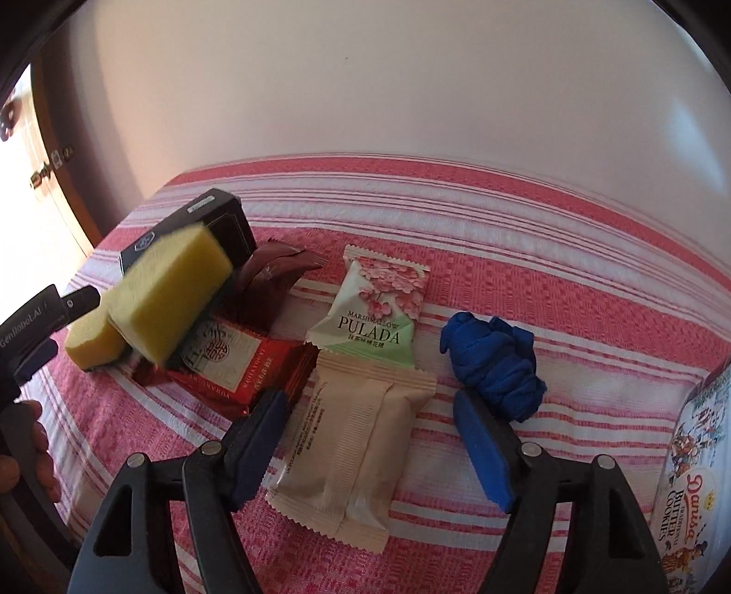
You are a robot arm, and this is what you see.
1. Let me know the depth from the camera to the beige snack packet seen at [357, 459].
Approximately 8.9 centimetres.
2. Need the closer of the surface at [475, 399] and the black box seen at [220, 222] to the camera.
The surface at [475, 399].
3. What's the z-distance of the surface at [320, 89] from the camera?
Approximately 28.6 centimetres.
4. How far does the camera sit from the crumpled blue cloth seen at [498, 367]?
Approximately 9.8 centimetres.
